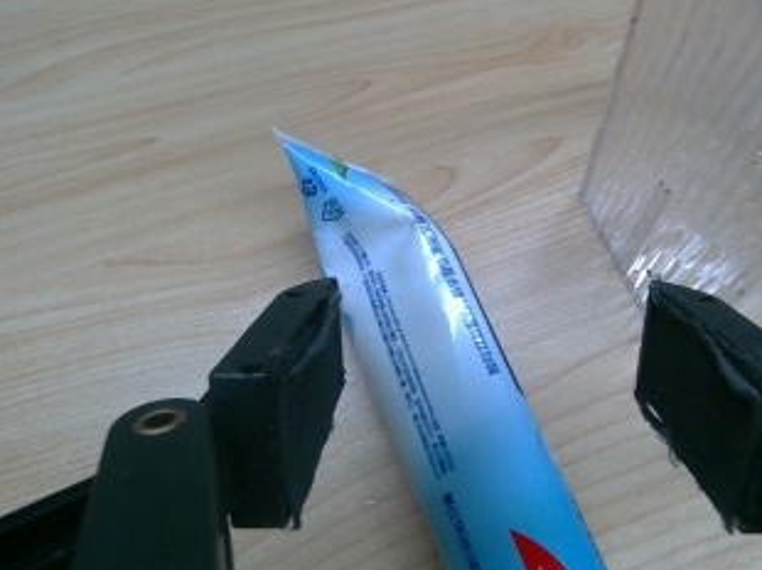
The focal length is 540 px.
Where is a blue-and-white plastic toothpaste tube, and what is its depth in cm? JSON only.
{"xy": [510, 531], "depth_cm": 12.9}
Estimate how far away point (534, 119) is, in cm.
24.2
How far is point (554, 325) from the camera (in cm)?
19.5
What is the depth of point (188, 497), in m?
0.054
